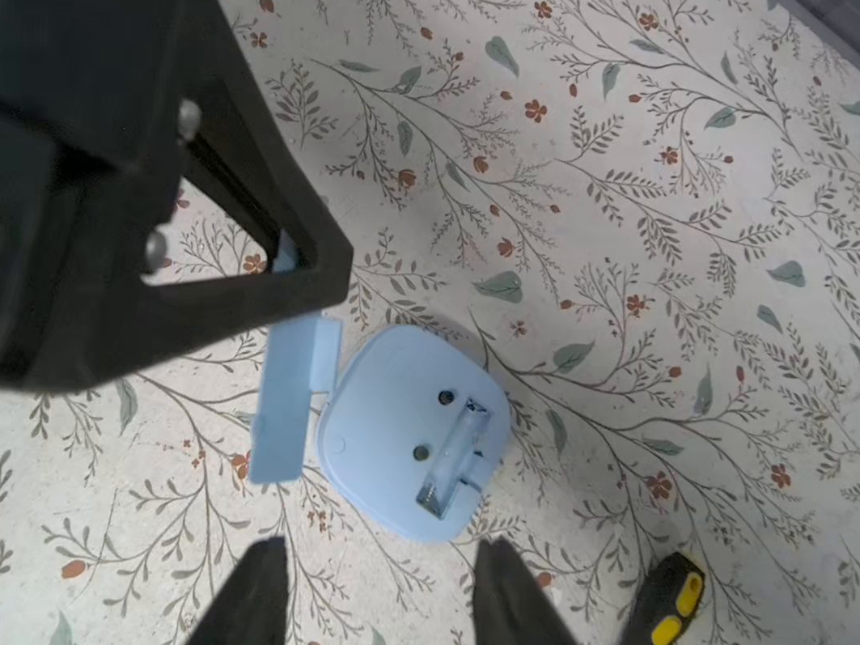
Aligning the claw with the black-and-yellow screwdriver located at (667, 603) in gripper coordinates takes 0.157 meters to the right and 0.212 meters down.
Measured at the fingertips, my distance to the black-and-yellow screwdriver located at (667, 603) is 0.295 meters.
